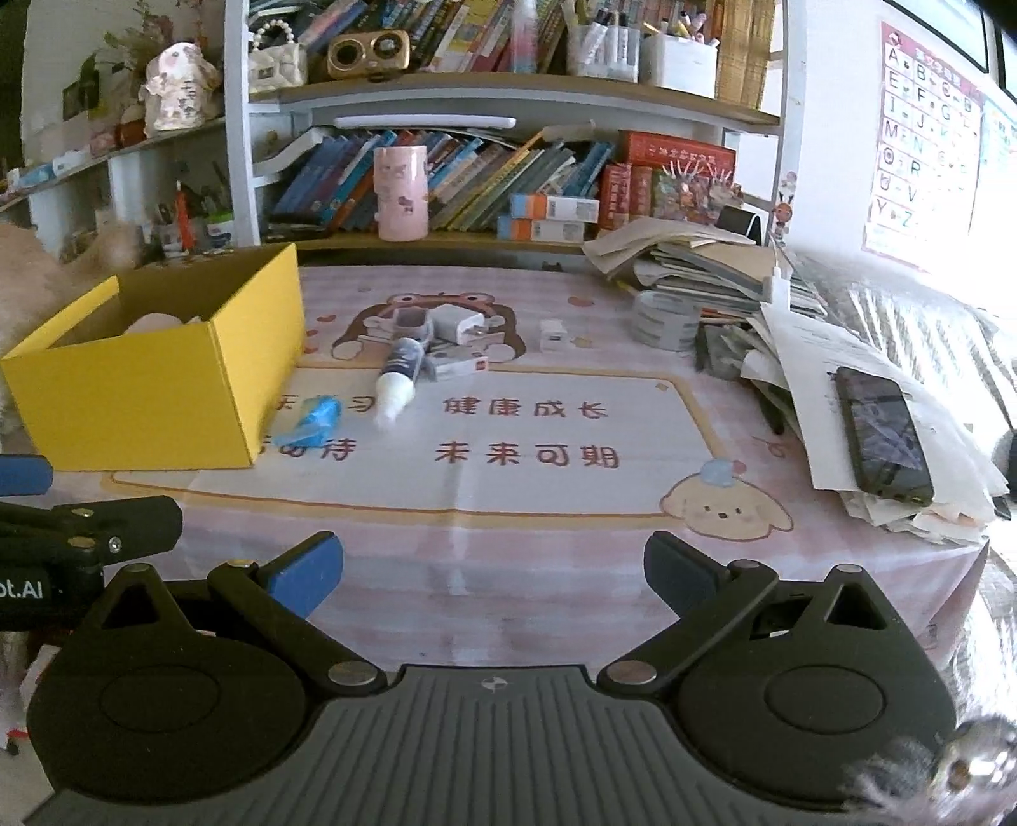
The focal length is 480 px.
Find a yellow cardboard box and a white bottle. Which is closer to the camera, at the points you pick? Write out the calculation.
Yellow cardboard box: pixel (189, 397), depth ≈ 28.2 cm
White bottle: pixel (397, 380), depth ≈ 37.9 cm
Depths: 28.2 < 37.9
Answer: yellow cardboard box
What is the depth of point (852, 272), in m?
0.823
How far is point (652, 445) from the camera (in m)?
0.366
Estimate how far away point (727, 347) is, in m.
0.496
